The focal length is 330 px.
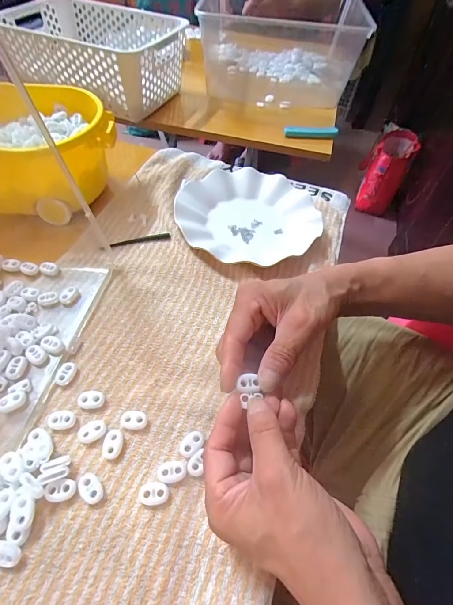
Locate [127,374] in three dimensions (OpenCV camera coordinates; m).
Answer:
(-0.094, 0.068, 0.310)

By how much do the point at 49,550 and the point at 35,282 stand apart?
26.0 centimetres

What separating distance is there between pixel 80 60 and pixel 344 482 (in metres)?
0.716

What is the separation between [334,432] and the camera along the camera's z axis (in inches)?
14.85

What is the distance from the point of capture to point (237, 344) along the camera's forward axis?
0.859ft

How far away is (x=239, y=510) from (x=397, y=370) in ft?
0.880

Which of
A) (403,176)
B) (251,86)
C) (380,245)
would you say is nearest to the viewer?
(251,86)

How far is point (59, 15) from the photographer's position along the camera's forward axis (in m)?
0.657

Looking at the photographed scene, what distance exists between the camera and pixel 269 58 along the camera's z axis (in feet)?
2.607

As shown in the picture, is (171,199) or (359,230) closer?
(171,199)

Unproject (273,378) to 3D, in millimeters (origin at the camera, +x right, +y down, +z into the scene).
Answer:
(36, 59, 254)

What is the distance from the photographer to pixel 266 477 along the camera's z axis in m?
0.195

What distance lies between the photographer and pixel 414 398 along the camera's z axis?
36.8 cm

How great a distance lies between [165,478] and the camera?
0.255 m

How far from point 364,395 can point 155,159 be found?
45.2cm

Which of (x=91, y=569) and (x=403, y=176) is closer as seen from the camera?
(x=91, y=569)

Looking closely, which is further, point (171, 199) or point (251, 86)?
point (251, 86)

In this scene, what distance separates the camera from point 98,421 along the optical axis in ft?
0.914

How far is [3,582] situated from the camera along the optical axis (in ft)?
0.709

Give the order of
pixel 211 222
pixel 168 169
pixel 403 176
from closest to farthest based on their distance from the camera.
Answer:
pixel 211 222, pixel 168 169, pixel 403 176

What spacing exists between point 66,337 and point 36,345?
2.6 centimetres

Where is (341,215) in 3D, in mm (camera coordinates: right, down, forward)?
(164, -123, 479)

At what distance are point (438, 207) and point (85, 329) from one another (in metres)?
0.972
